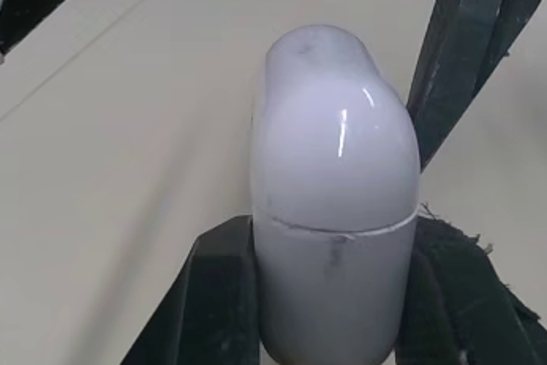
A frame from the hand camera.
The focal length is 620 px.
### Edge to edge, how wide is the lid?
approximately 1.9 cm

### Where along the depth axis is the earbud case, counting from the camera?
approximately 7.1 cm

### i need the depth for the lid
approximately 7.2 cm

